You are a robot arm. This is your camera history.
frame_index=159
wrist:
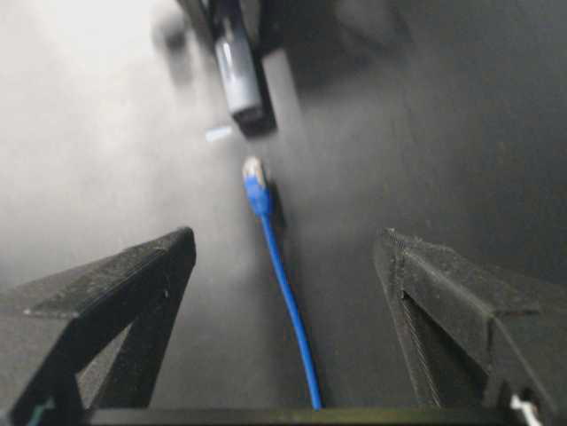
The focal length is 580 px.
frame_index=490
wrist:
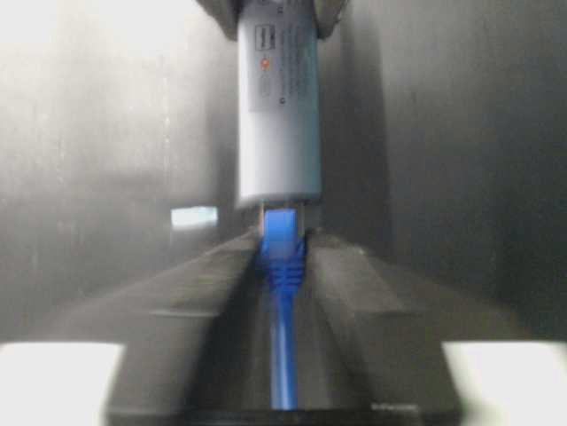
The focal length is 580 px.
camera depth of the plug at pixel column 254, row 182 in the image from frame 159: 34.2cm
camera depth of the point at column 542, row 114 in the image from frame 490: 23.5cm
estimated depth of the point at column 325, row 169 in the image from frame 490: 23.5cm
